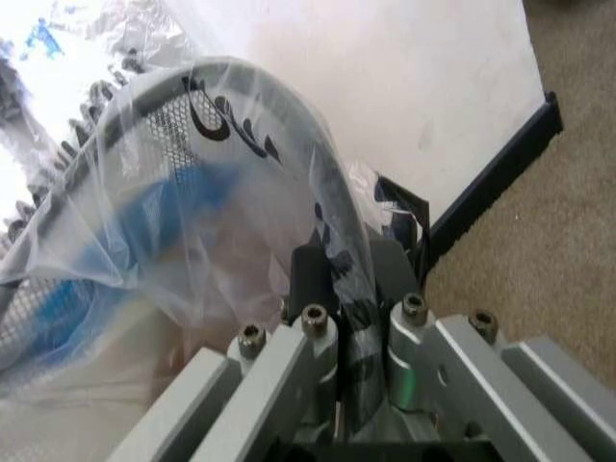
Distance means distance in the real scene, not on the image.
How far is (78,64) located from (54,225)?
195 millimetres

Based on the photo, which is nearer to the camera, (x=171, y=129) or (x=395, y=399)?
(x=395, y=399)

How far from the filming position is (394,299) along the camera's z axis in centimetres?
9.4

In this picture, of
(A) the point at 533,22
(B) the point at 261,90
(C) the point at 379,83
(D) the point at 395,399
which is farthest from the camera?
(A) the point at 533,22

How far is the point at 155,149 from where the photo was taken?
15.9cm

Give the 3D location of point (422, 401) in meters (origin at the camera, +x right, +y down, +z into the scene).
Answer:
(0.033, 0.036, 0.089)

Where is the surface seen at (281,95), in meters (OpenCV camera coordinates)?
(-0.009, -0.038, 0.115)

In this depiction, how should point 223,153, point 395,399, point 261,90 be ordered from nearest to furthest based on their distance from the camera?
point 395,399, point 261,90, point 223,153

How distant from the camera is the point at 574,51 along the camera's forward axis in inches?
21.25

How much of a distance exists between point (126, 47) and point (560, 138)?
597mm

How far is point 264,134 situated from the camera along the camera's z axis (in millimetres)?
118

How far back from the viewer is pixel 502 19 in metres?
0.410

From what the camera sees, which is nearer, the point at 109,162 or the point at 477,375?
the point at 477,375

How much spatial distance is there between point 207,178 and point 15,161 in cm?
28.4

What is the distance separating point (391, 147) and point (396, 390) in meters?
0.372

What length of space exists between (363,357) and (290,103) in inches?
2.73

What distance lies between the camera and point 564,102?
0.503m

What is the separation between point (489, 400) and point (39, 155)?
1.320 feet

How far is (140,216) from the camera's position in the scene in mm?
169

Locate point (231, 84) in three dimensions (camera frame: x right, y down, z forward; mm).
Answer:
(-29, -44, 124)

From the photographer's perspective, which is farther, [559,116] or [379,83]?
[559,116]

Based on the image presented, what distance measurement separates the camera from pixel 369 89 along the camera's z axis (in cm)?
39.5

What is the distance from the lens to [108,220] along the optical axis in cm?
16.7
